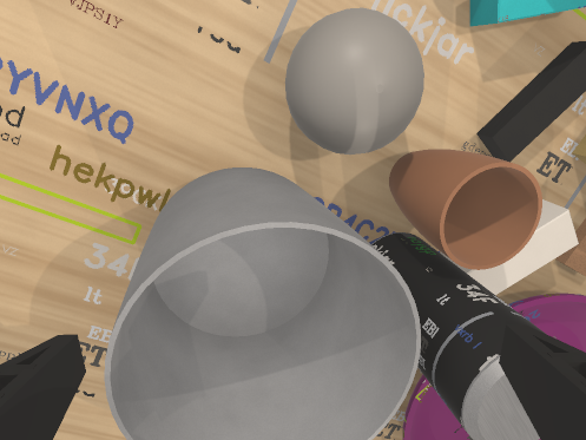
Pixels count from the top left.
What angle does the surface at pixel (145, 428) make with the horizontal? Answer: 89 deg
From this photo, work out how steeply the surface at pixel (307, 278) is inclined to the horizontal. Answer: 0 deg
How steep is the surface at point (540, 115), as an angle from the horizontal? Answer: 0 deg
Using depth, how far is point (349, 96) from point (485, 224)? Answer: 4.4 in
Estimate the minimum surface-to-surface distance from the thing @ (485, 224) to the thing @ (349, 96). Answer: 0.9 in
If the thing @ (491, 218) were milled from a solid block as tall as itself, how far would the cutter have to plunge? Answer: 2.9 in
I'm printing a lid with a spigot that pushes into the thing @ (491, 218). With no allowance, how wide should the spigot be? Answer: 1.9 in
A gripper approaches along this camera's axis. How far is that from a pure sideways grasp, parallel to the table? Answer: 68 deg
